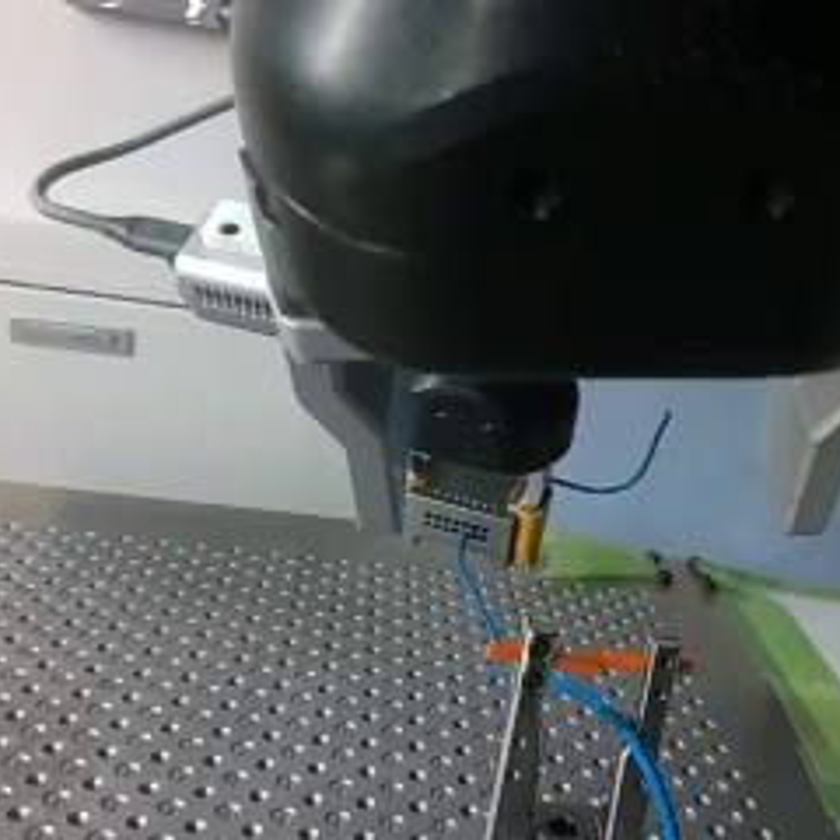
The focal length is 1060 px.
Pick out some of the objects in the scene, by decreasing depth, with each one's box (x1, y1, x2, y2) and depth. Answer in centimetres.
green tape: [539, 532, 658, 581], 65.8 cm
metal clamp post: [606, 637, 682, 840], 21.2 cm
metal clamp post: [486, 626, 556, 840], 20.7 cm

